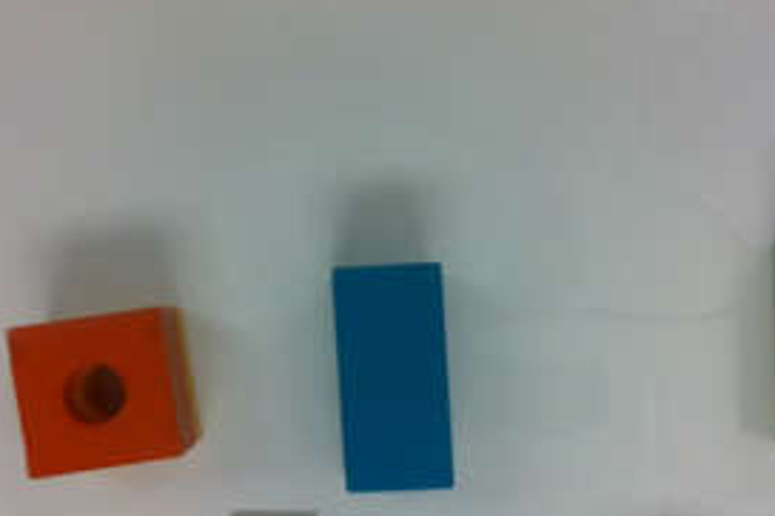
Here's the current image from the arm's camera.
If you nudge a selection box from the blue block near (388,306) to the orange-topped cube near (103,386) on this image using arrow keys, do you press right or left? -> Left
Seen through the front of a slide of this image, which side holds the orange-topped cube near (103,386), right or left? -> Left
